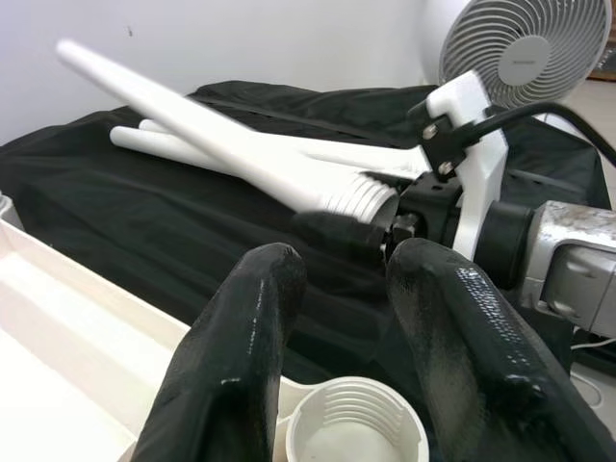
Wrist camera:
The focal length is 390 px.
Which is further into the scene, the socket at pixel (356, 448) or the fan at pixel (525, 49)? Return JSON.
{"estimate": "fan"}
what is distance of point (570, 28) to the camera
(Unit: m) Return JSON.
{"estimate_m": 0.50}
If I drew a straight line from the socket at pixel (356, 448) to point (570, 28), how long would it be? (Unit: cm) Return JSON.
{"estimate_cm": 57}
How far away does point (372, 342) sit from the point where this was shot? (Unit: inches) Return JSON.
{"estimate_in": 10}
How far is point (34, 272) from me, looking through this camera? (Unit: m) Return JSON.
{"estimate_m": 0.29}
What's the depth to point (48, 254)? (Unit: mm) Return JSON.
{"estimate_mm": 276}
